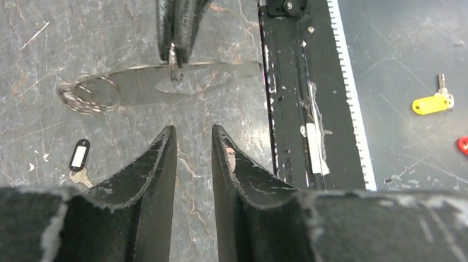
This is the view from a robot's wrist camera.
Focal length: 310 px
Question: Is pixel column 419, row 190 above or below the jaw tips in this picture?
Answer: Below

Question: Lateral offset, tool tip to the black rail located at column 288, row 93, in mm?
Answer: Right 141 mm

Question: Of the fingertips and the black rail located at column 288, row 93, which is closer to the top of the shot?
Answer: The black rail located at column 288, row 93

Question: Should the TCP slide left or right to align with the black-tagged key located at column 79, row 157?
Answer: Left

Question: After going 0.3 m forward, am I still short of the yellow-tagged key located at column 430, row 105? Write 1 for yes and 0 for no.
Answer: 0

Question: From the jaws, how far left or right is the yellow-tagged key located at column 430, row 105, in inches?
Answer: Right 13.2 in

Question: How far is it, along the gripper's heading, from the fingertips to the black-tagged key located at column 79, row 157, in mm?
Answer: 130 mm

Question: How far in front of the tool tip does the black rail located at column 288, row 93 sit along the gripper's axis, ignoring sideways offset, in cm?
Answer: 21.0 cm

